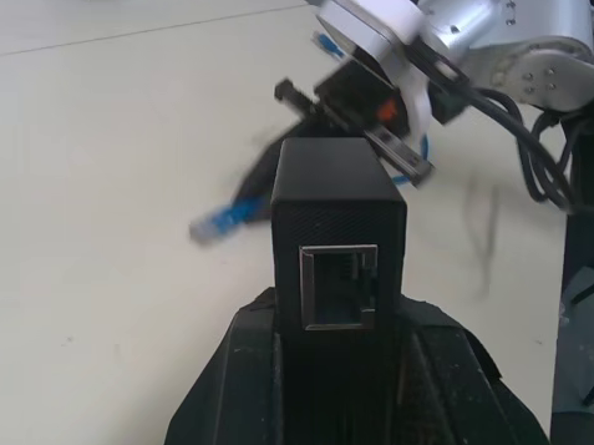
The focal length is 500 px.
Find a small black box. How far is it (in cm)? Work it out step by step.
Location: (338, 208)
Edge pixels: (278, 314), (396, 314)
Apparent size = 396 - 278 = 118 px
True size: about 1.9 cm
Depth = focal length * true size / apparent size = 500 * 1.9 / 118 = 8.1 cm
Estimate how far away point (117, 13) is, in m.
0.440
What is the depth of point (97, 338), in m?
0.181
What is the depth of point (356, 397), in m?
0.082
